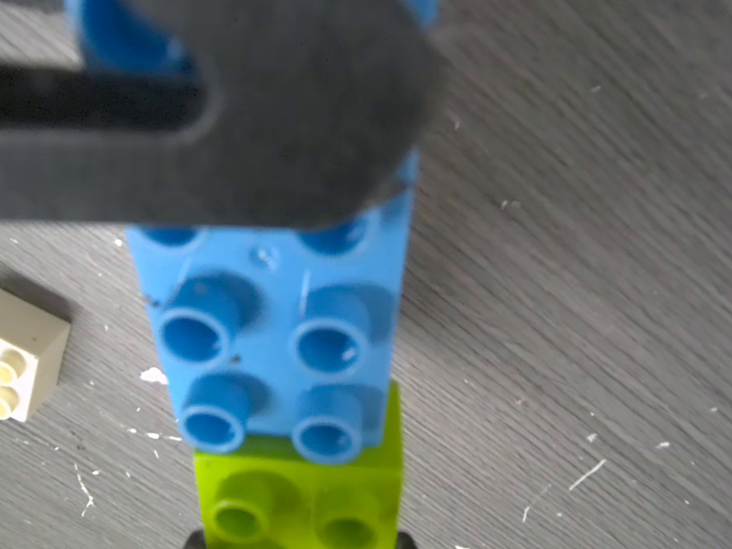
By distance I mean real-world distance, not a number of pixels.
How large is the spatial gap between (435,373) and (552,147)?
71mm

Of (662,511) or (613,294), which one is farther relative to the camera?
(662,511)

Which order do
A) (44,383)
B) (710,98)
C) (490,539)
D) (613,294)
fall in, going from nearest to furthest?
(710,98) → (613,294) → (44,383) → (490,539)

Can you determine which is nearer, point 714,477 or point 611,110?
point 611,110

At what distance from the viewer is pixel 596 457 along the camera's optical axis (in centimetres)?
16.8

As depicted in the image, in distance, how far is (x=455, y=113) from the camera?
124mm

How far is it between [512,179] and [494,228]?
13 mm

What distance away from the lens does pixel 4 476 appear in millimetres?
205

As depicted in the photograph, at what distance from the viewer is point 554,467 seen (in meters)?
0.17

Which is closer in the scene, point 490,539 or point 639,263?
point 639,263

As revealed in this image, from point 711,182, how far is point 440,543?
14.7 centimetres

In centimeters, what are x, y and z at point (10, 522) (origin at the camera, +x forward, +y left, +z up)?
(21.9, 16.9, -10.9)

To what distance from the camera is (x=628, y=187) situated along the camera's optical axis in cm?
12.9

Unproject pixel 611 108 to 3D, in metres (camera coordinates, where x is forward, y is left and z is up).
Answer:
(0.122, -0.057, 0.036)

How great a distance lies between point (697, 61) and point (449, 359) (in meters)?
0.09

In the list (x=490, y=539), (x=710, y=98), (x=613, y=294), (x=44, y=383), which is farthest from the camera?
(x=490, y=539)

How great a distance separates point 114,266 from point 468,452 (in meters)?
0.13

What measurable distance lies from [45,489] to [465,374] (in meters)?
0.19

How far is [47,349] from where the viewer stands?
154 mm

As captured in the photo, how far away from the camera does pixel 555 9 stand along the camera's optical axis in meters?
0.11

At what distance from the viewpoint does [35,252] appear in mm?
152

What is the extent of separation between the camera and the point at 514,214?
0.440 ft

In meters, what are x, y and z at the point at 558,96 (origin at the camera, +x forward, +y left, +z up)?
(0.121, -0.045, 0.039)
